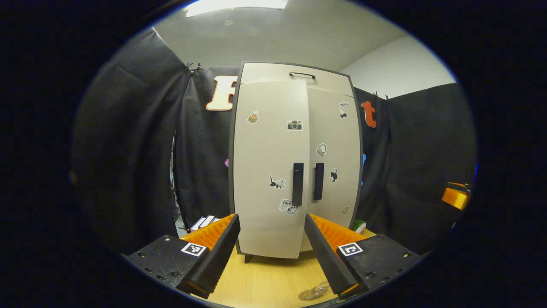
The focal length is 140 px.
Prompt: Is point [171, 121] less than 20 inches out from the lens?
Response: no

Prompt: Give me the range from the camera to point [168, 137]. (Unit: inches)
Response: approximately 25.2 inches

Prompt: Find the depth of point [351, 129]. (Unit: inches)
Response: approximately 18.2 inches

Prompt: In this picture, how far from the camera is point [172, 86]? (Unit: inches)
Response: approximately 22.4 inches

